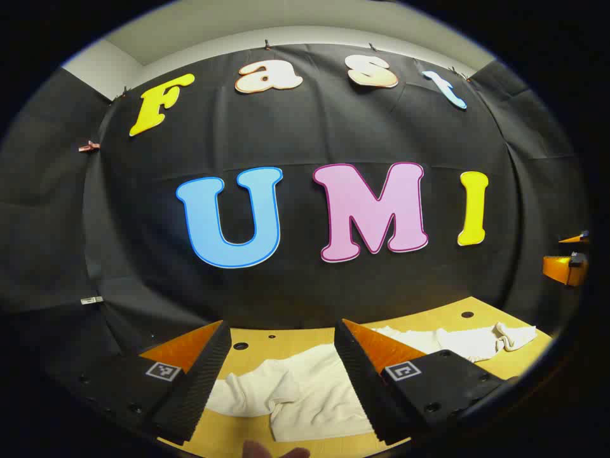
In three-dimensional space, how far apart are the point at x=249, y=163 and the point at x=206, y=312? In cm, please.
64.1 cm or so.
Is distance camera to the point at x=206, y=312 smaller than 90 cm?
yep
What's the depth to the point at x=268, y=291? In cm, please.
The depth is 62.2 cm.
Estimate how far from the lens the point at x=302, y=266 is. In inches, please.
I'd estimate 23.5 in.
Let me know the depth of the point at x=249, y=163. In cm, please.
I'd estimate 54.7 cm.
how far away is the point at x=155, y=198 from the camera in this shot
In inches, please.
About 21.3 in.
